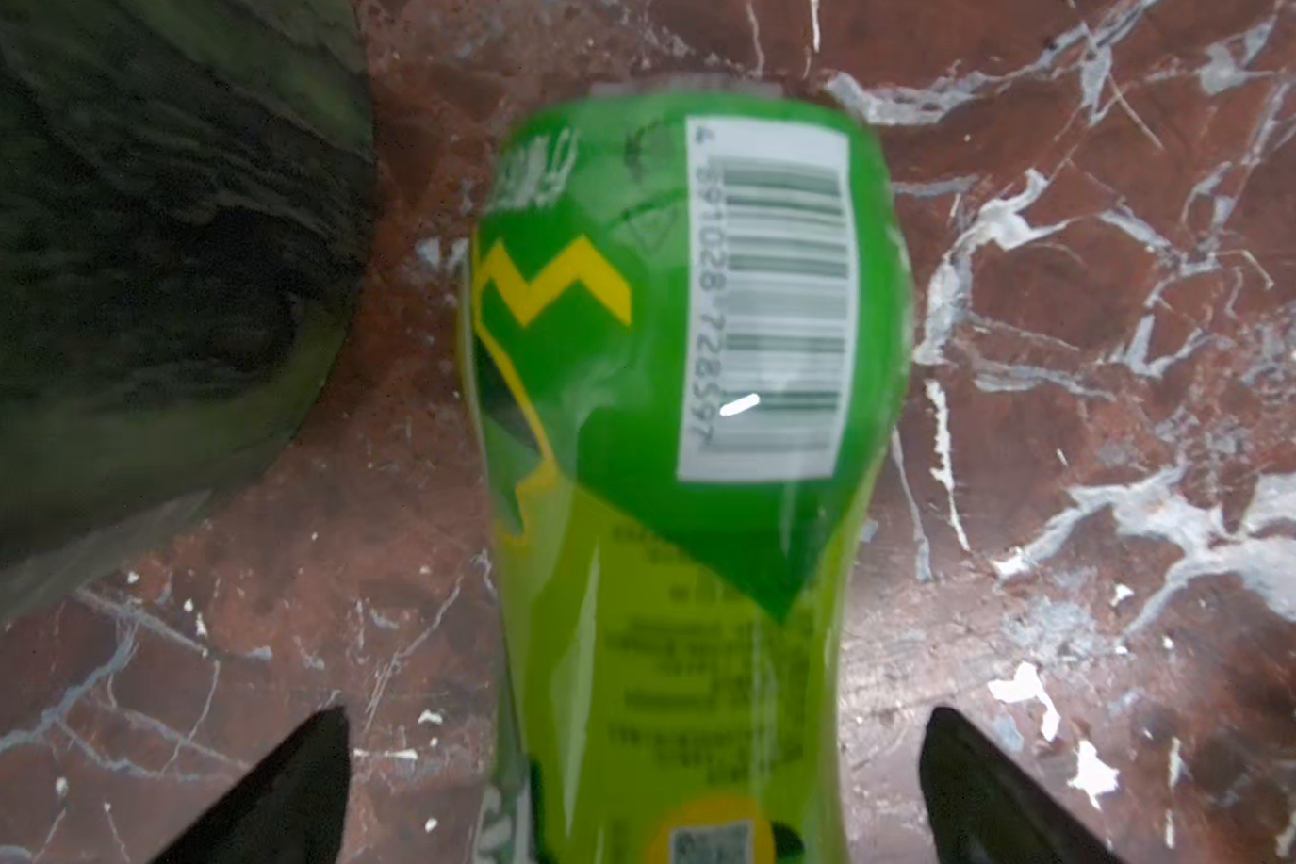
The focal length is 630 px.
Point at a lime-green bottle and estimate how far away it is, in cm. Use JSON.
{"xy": [689, 301], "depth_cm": 7.0}
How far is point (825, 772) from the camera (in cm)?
8.3
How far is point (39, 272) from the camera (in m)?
0.070
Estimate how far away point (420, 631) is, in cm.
14.9
